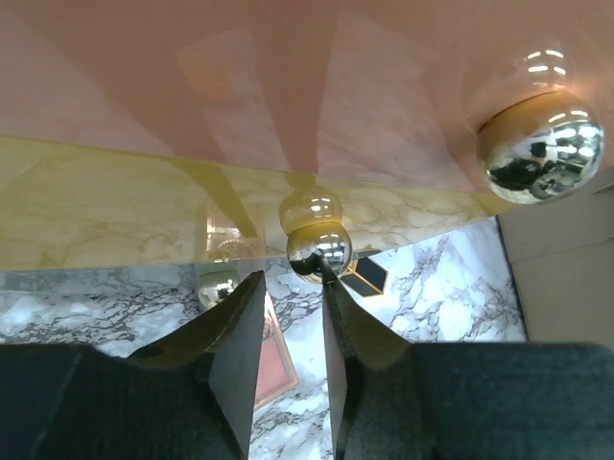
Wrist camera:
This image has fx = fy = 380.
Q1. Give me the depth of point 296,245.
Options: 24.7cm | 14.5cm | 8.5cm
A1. 14.5cm

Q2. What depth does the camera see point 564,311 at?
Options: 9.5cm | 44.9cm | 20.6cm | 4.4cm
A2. 44.9cm

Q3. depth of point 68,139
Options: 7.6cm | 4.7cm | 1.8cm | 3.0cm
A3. 7.6cm

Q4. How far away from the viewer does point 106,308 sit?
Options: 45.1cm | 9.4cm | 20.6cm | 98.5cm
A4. 20.6cm

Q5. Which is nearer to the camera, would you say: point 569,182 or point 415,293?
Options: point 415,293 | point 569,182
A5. point 569,182

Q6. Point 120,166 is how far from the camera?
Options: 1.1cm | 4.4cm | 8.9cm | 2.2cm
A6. 8.9cm

